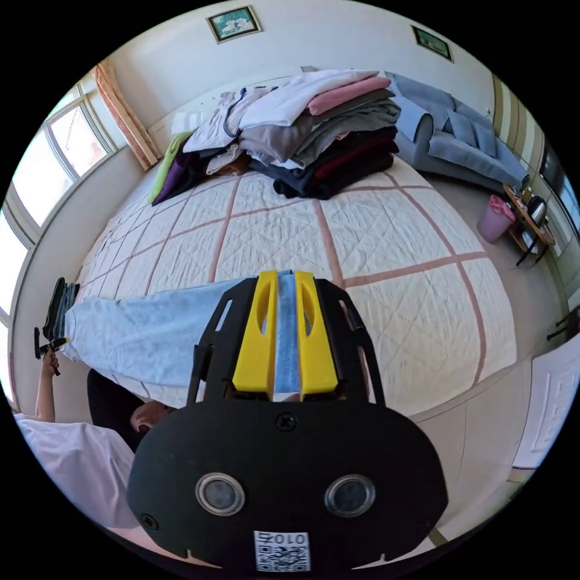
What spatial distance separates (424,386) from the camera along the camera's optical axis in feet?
0.481

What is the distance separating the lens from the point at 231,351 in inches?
2.80

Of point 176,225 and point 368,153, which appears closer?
point 368,153

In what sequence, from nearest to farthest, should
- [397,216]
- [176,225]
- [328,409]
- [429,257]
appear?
1. [328,409]
2. [429,257]
3. [397,216]
4. [176,225]

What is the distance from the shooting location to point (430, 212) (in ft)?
0.794

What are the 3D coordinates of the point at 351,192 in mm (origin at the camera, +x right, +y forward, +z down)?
(127, 300, -218)

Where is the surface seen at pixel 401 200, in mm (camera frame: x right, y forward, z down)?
(227, 270, -197)

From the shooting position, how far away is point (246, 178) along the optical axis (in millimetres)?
430

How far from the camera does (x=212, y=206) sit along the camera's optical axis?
395mm

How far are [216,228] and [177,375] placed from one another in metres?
0.304

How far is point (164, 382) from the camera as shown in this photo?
0.679 feet

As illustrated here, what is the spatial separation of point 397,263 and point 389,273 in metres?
0.024

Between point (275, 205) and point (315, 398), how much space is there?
0.371m

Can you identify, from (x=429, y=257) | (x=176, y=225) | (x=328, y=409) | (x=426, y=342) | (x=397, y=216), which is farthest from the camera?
(x=176, y=225)

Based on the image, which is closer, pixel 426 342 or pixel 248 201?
pixel 426 342

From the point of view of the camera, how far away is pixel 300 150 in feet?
0.766

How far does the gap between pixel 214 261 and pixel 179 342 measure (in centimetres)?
15.5

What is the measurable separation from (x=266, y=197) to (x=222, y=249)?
174 millimetres

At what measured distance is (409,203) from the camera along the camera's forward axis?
0.861 feet

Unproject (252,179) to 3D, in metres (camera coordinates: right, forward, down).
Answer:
(-0.112, 0.417, -0.342)

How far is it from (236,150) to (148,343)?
523 millimetres

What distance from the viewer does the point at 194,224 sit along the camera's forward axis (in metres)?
0.374
